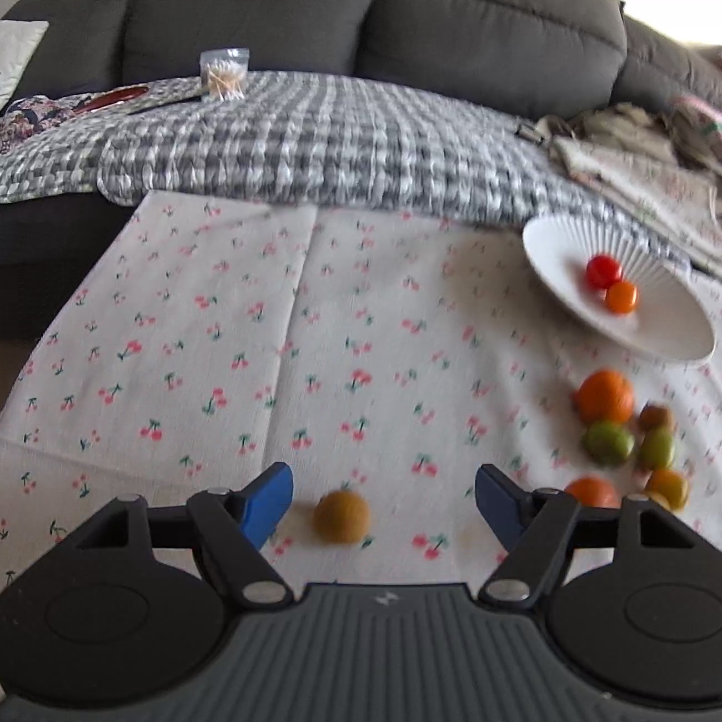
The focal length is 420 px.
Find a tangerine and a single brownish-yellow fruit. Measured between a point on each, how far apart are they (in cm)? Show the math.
Tangerine: pixel (605, 396), depth ≈ 24.8 cm
Single brownish-yellow fruit: pixel (342, 517), depth ≈ 17.7 cm
Offset in the image plane ≈ 17.3 cm
Depth offset = 24.8 - 17.7 = 7.1 cm
Total distance = √(offset in the image plane² + depth offset²) = √(17.3² + 7.1²) = 18.7 cm
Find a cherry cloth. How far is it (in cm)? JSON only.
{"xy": [197, 334], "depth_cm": 26.3}
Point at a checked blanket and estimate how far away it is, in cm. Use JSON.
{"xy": [336, 139], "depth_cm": 39.3}
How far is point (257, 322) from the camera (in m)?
0.279
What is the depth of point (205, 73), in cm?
43.2
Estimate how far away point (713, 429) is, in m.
0.280
